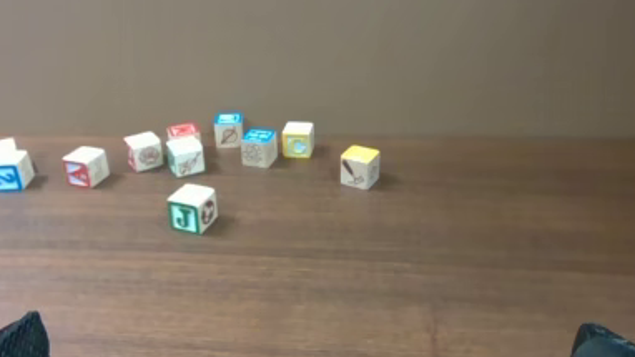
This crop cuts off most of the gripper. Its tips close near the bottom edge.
### How far is the whitish wooden cube at (193, 201) from the end of the gripper fingers?
[A] 372 millimetres
[B] 602 millimetres
[A]

